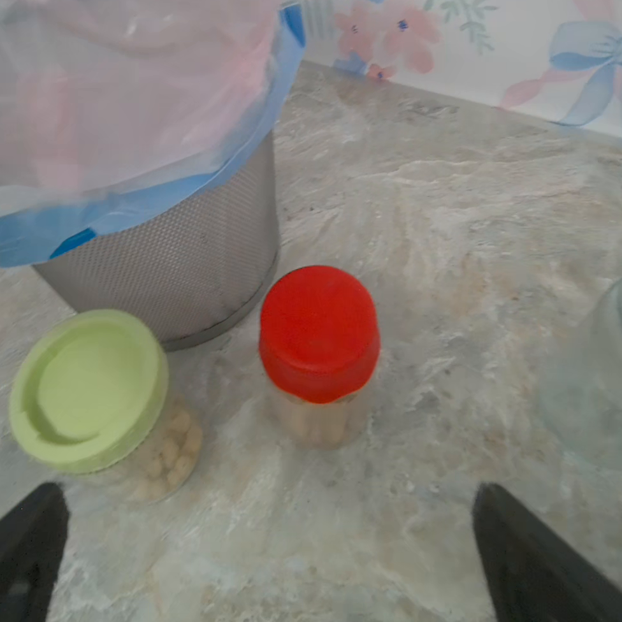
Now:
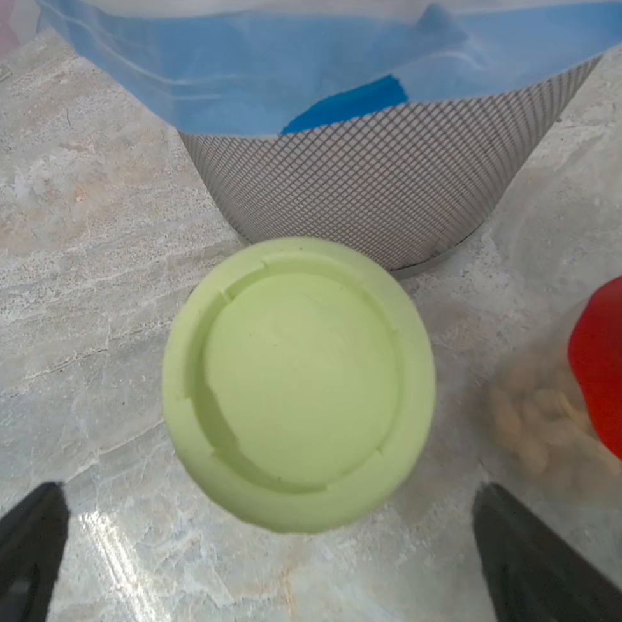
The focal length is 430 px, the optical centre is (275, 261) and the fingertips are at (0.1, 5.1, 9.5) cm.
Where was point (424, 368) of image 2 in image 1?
[153, 361]
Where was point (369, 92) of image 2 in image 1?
[82, 235]
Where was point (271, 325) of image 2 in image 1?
[77, 364]
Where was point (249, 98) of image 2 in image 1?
[30, 246]
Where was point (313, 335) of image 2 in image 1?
[96, 363]
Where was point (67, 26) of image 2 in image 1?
out of view
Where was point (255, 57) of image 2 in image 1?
[26, 229]
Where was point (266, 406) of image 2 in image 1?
[67, 408]
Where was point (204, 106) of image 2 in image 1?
[11, 253]
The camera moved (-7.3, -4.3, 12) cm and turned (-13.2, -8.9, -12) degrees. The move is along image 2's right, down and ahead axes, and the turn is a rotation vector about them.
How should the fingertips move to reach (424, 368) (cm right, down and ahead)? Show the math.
In image 1: (153, 361)
Lens distortion: small
Corrected for the turn = (153, 361) rotated by (13.2, 8.9, 12) degrees = (217, 240)
Parallax in x = 217 - 424 = -207 px
Pixels from centre = 217 - 275 = -58 px
Depth = (focal length × move right - pixels from centre × move ahead) / parallax = (430 × (-7.3) - (-58) × 12) / (-207) = (-3139 - (-696)) / (-207) = -2443 / (-207) = 11.8 cm
Right of the camera ≈ 4.1 cm
Down from the camera ≈ 2.7 cm
From the fingertips = (right, down, depth) - fingertips = (4.1, 2.7, 11.8) - (0.1, 5.1, 9.5) = (4.0, -2.4, 2.3) cm
Between the fingers? no
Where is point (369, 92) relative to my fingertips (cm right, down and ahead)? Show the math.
In image 1: (82, 235)
Lens distortion: small
Corrected for the turn = (82, 235) rotated by (13.2, 8.9, 12) degrees = (170, 104)
Parallax in x = 170 - 369 = -199 px
Pixels from centre = 170 - 275 = -105 px
Depth = (focal length × move right - pixels from centre × move ahead) / parallax = (430 × (-7.3) - (-105) × 12) / (-199) = (-3139 - (-1260)) / (-199) = -1879 / (-199) = 9.4 cm
Right of the camera ≈ 2.1 cm
Down from the camera ≈ -3.5 cm
From the fingertips = (right, down, depth) - fingertips = (2.1, -3.5, 9.4) - (0.1, 5.1, 9.5) = (2.0, -8.6, -0.1) cm
Between the fingers? no
